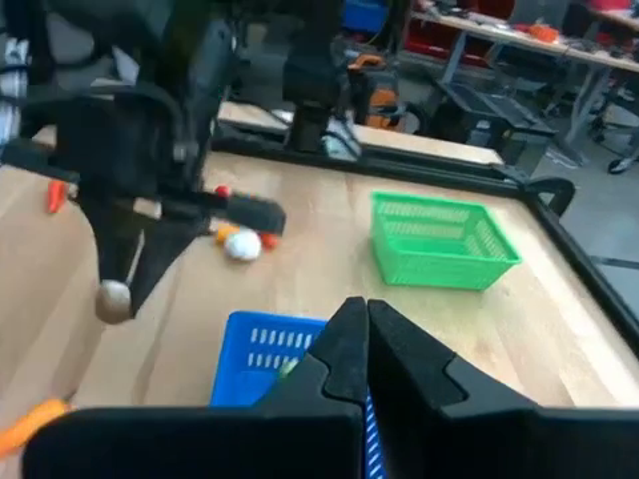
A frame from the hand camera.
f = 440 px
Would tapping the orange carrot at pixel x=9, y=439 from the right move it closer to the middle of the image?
No.
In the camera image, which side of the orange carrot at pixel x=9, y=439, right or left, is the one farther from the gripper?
Left.
